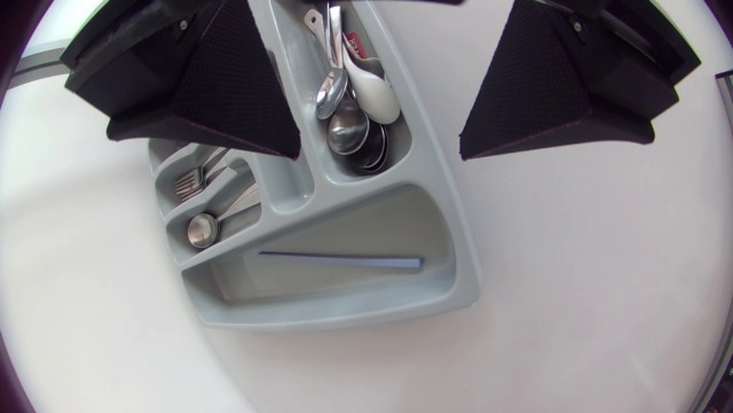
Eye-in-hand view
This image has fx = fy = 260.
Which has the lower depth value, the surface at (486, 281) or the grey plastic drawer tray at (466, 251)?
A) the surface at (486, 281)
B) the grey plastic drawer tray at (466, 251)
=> B
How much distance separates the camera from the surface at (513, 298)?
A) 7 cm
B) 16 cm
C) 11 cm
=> B
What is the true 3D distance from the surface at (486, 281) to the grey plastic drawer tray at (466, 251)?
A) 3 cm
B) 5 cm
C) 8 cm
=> B
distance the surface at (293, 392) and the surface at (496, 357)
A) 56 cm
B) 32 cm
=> B
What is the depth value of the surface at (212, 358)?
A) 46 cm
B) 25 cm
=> A
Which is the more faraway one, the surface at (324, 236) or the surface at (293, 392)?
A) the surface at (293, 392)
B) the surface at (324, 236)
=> A
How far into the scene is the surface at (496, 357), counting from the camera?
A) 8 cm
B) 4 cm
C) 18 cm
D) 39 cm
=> C
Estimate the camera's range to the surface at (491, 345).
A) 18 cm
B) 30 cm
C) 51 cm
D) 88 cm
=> A
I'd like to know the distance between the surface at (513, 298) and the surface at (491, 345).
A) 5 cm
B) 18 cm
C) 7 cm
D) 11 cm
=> A
